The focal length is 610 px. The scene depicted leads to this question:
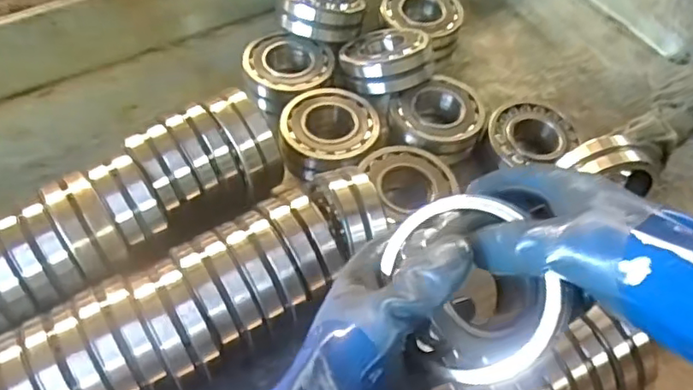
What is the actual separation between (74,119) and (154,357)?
39.0 cm

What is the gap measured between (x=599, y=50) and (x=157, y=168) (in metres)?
0.68

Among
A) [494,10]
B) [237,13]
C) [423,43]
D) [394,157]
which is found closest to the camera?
[394,157]

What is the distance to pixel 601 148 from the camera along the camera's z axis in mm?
674

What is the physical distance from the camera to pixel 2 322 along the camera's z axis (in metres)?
0.52

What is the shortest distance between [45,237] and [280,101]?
1.140 feet

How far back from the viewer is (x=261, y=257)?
52.5 cm

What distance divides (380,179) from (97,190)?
0.972 feet

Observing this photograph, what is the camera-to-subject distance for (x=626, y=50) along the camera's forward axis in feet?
3.00

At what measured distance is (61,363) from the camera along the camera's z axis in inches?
18.29

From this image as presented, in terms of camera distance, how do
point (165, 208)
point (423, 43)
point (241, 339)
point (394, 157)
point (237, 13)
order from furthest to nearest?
1. point (237, 13)
2. point (423, 43)
3. point (394, 157)
4. point (165, 208)
5. point (241, 339)

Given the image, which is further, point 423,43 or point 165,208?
point 423,43

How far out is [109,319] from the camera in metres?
0.49

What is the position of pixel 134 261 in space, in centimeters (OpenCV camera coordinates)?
(-20.0, 6.3, 57.5)

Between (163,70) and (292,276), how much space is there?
1.387 ft

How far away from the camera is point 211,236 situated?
1.775 ft

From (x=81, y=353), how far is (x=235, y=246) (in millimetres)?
145

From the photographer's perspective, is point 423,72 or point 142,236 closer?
point 142,236

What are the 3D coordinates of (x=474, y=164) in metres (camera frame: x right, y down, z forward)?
(0.161, -0.038, 0.769)

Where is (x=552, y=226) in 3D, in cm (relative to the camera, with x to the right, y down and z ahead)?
(11.7, 1.8, 34.7)

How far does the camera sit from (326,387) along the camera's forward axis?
0.31 m

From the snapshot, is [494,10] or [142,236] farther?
[494,10]

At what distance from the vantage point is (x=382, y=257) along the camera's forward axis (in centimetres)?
41.5
